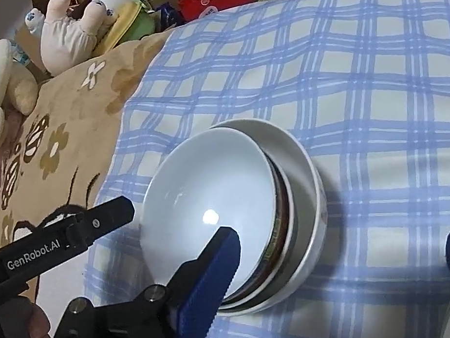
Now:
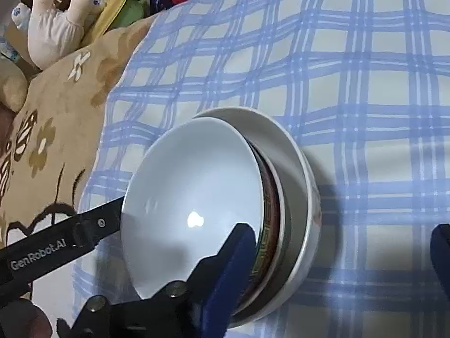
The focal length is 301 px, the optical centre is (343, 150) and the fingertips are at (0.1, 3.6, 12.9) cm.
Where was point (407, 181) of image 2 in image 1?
[404, 188]
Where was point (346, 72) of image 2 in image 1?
[351, 91]
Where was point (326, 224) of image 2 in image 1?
[331, 226]
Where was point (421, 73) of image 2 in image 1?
[418, 93]
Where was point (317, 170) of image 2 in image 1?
[325, 178]
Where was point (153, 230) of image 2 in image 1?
[174, 228]
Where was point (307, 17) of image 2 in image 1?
[316, 39]
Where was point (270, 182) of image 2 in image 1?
[281, 189]
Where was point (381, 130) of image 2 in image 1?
[381, 143]
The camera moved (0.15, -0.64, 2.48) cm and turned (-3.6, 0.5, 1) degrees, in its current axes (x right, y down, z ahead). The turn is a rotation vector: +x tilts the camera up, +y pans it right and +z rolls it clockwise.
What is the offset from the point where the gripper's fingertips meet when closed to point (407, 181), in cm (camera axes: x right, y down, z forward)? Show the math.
In image 1: (404, 188)
Lens distortion: small
Corrected for the turn = (404, 188) rotated by (3.6, -0.5, -1) degrees = (401, 168)
Disparity in y = 168 − 181 = -13 px
Pixels from centre = 168 − 150 = 18 px
Depth = (focal length × move down − pixels from centre × move ahead) / disparity = (301 × (-0.64) − 18 × 2.48) / (-13) = (-192.64 − 44.64) / (-13) = -237.28 / (-13) = 18.3 cm
Right of the camera = (x − centre x) × depth / focal length = (407 − 343) × 18.3 / 301 = 3.9 cm
Down from the camera = (y − centre y) × depth / focal length = (181 − 150) × 18.3 / 301 = 1.9 cm
Offset = (right, down, depth) − fingertips = (3.9, 1.9, 18.3) − (0.1, 3.6, 12.9) = (3.8, -1.7, 5.4) cm
Would the fingertips close on that exact spot? no
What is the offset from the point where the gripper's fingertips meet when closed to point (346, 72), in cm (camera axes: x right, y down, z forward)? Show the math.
In image 1: (351, 91)
Lens distortion: small
Corrected for the turn = (351, 91) rotated by (3.6, -0.5, -1) degrees = (347, 71)
Disparity in x = 347 − 346 = 1 px, too small to triangulate
Depth ≈ 22.5 cm
Right of the camera = (x − centre x) × depth / focal length = (346 − 343) × 22.5 / 301 = 0.2 cm
Down from the camera = (y − centre y) × depth / focal length = (72 − 150) × 22.5 / 301 = -5.8 cm
Offset = (right, down, depth) − fingertips = (0.2, -5.8, 22.5) − (0.1, 3.6, 12.9) = (0.1, -9.4, 9.6) cm
Would the fingertips close on that exact spot? no
